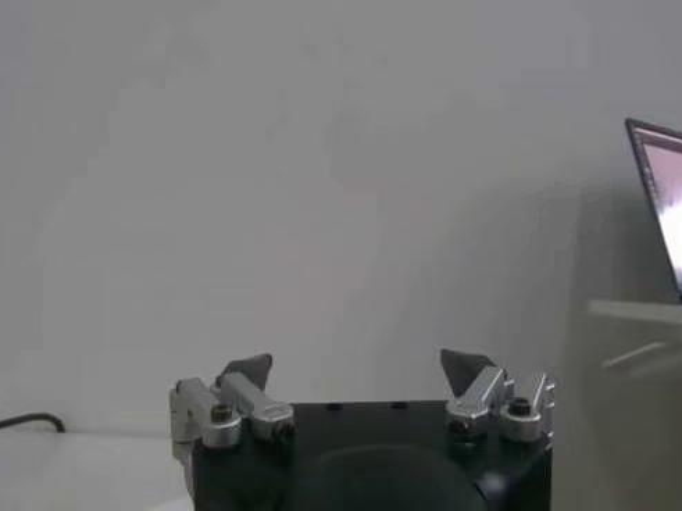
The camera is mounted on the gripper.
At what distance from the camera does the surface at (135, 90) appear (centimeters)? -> approx. 53.9 centimeters
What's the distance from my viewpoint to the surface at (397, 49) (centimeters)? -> approx. 59.6 centimeters
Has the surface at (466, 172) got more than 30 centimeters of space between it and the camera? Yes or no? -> yes
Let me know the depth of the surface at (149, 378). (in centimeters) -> approx. 53.4 centimeters
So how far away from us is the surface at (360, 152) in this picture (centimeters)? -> approx. 58.5 centimeters
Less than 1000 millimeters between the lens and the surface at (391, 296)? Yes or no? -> yes
